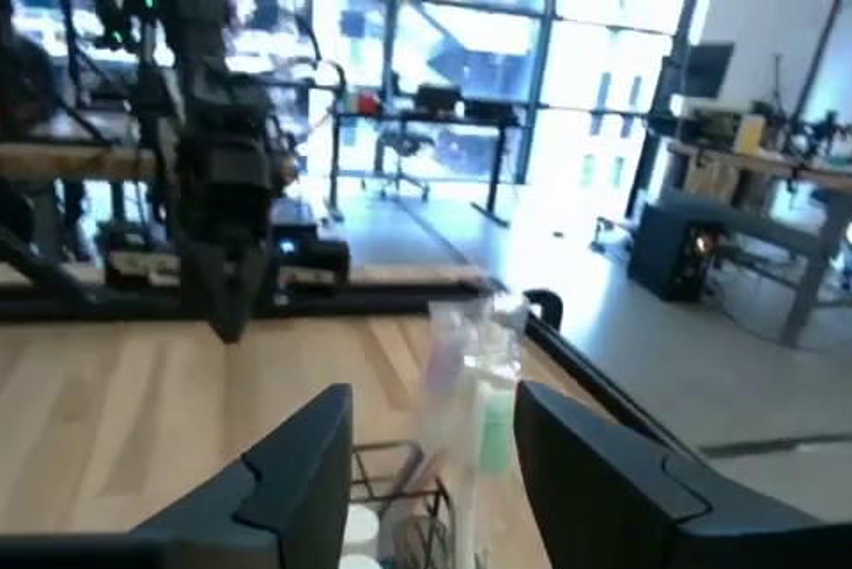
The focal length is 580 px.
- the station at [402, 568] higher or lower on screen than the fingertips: lower
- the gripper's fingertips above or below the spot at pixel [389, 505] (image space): above
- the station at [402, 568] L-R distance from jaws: left 0.5 centimeters
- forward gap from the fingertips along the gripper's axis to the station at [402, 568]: 10.1 centimeters
